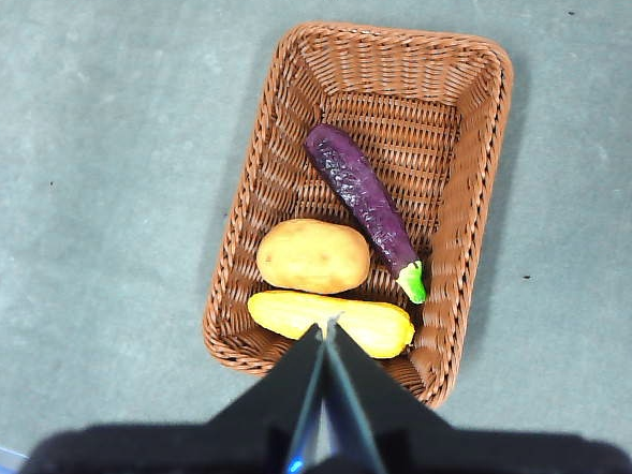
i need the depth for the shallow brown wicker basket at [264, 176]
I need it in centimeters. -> 40.6 centimeters
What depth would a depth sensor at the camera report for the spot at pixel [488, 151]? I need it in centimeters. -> 36.1 centimeters
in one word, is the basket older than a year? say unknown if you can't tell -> unknown
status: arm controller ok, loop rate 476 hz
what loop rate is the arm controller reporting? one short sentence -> the loop rate is 476 hz.
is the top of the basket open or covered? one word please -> open
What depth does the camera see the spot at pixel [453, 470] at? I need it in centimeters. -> 5.2 centimeters
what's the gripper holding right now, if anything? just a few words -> nothing that i can see
